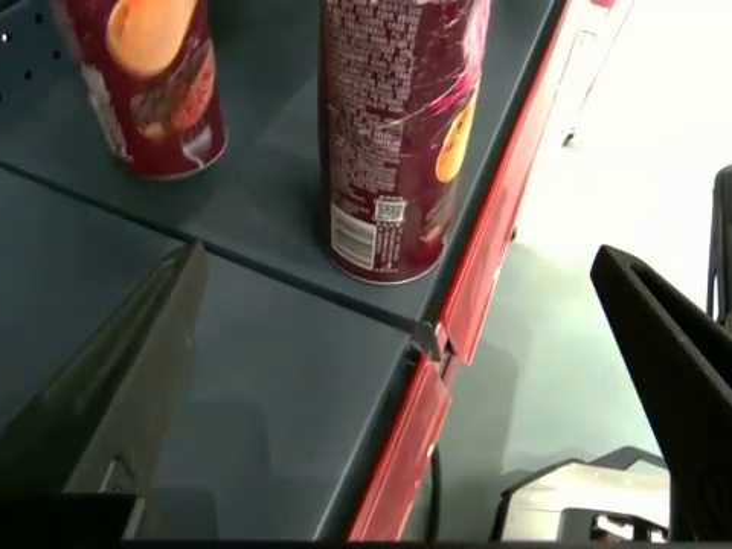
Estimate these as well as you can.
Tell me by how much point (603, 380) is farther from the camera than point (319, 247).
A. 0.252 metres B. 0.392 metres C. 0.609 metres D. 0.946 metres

D.

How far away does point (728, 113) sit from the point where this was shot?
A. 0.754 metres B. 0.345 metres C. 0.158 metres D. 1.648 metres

D.

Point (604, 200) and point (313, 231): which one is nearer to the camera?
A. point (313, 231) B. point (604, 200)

A.

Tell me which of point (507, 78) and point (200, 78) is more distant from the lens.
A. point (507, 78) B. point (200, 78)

A.

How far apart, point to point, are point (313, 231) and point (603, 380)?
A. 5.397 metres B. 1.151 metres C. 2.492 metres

B.

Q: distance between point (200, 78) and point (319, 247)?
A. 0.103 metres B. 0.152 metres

A.

